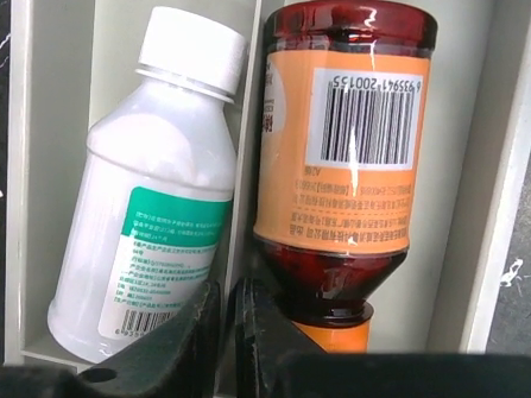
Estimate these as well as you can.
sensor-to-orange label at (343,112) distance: 11 cm.
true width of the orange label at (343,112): 4 cm.
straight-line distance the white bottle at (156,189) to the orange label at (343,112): 5 cm.
